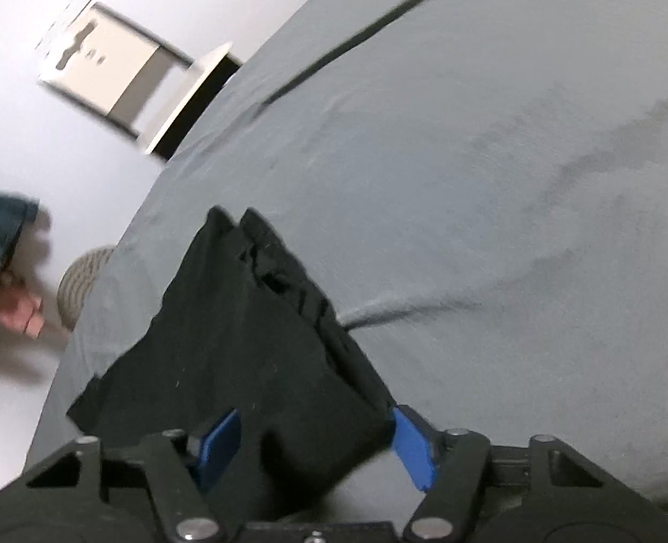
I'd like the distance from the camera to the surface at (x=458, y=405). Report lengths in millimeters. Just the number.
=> 122
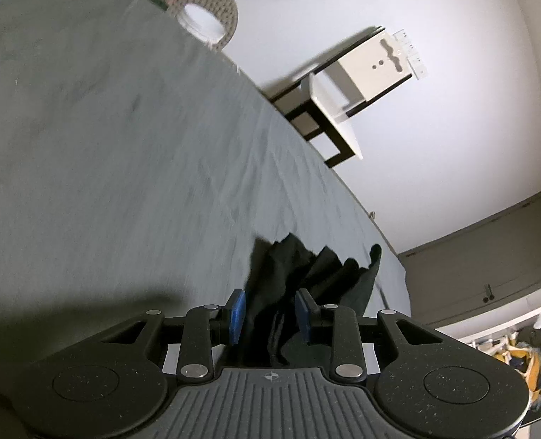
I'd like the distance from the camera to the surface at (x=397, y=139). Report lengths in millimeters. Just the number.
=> 1616
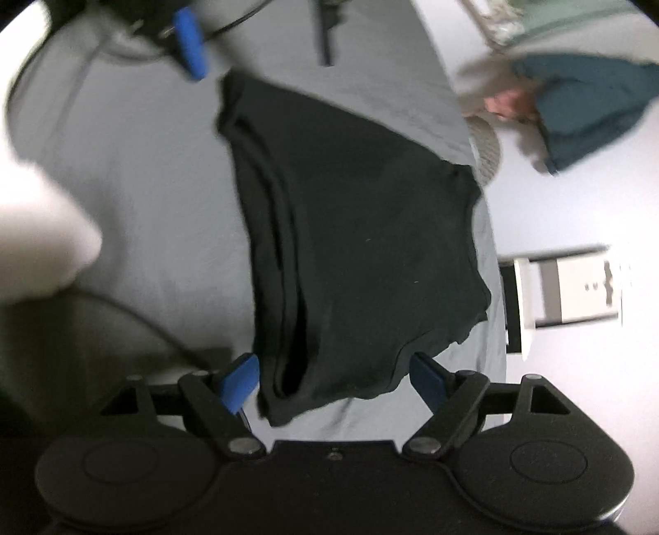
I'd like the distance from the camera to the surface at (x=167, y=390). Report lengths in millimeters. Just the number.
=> 77
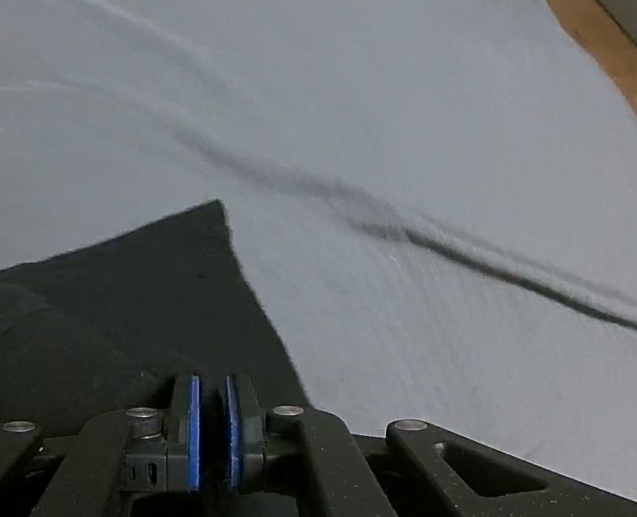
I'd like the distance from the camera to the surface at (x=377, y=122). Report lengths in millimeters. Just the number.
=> 283
